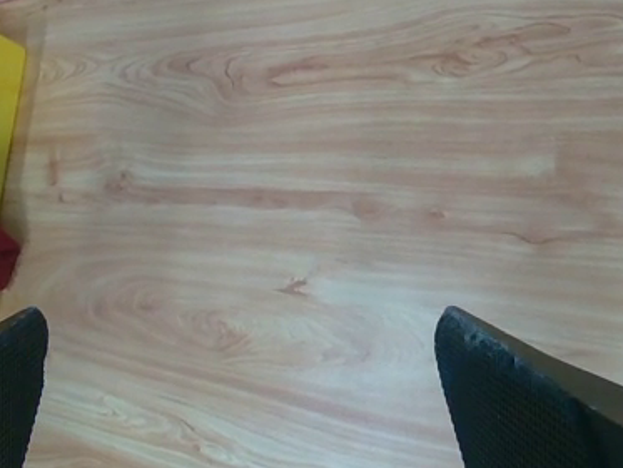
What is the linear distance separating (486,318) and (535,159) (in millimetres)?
99

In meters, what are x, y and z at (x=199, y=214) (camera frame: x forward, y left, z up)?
(0.507, 0.089, 0.015)

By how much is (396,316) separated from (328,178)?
108mm

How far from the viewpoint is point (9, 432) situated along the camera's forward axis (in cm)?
11.8

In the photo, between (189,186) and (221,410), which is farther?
(189,186)

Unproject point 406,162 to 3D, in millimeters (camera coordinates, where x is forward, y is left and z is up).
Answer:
(436, -62, 47)

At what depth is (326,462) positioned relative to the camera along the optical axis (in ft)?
1.425

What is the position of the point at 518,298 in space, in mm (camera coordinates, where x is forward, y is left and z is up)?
(394, -121, -38)

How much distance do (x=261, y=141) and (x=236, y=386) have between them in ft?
0.603

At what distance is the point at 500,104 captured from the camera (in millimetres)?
413

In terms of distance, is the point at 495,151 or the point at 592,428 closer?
the point at 592,428

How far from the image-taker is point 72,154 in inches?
22.89

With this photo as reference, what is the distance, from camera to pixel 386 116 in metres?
0.446

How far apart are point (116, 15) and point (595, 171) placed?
425 millimetres

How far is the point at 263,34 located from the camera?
501mm

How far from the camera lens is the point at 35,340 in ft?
0.439

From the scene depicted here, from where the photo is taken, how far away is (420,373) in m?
0.414

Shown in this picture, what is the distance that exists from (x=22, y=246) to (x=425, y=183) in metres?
0.392

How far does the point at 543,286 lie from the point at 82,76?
0.439m

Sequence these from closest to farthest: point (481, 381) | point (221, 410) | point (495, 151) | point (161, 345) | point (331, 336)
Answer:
point (481, 381)
point (495, 151)
point (331, 336)
point (221, 410)
point (161, 345)

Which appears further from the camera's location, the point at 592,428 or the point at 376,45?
the point at 376,45

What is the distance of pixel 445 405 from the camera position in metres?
0.405

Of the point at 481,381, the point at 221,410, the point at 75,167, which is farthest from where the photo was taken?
the point at 75,167
